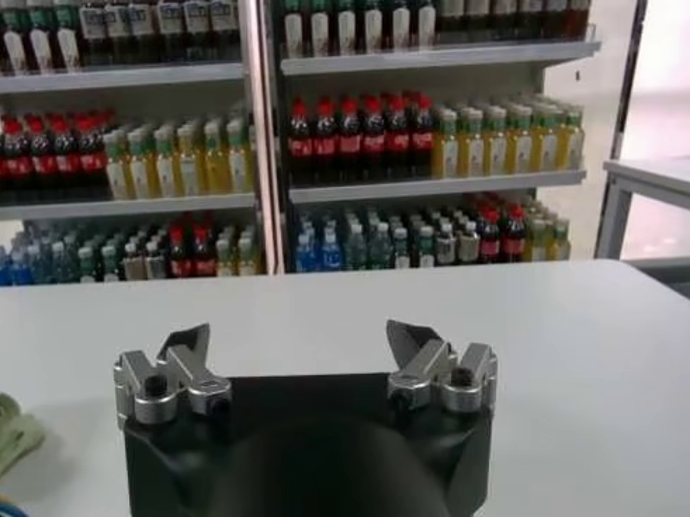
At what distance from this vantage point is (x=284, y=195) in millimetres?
1260

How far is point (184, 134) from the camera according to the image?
128.5cm

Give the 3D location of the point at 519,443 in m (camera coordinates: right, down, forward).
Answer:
(0.118, 0.126, 0.323)

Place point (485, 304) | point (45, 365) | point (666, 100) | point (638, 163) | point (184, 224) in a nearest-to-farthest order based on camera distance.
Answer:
point (45, 365)
point (485, 304)
point (638, 163)
point (184, 224)
point (666, 100)

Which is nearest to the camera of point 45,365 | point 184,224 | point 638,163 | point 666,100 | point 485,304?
point 45,365

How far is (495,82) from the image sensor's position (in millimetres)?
1588

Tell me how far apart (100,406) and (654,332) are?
495mm

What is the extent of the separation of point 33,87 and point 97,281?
1.863 feet

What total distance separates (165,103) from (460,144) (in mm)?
951

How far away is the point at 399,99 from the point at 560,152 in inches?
18.93

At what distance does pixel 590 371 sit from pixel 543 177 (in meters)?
1.068

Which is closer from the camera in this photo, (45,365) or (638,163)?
(45,365)

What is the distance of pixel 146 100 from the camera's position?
146.7cm

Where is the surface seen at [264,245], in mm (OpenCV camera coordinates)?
(-229, -37, 1288)

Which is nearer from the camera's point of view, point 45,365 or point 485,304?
point 45,365

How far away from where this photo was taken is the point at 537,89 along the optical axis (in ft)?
5.302

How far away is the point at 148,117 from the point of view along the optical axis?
1489 millimetres

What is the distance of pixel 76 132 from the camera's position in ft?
4.114

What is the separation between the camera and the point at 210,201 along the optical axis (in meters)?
1.307

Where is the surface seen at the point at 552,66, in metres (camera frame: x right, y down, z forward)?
(0.680, -0.631, 1.564)

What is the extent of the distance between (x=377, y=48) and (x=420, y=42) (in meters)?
0.120

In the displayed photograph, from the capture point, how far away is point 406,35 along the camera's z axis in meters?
1.276

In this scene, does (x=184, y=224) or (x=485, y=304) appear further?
(x=184, y=224)
